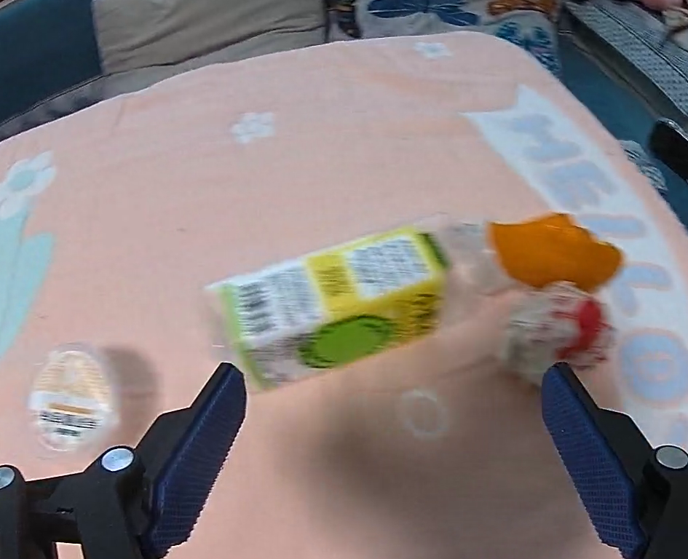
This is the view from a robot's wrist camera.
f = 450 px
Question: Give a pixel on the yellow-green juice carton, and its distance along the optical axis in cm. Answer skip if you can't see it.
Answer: (335, 303), 19.9 centimeters

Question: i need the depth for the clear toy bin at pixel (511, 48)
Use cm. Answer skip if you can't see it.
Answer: skip

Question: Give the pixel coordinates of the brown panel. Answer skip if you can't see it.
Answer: skip

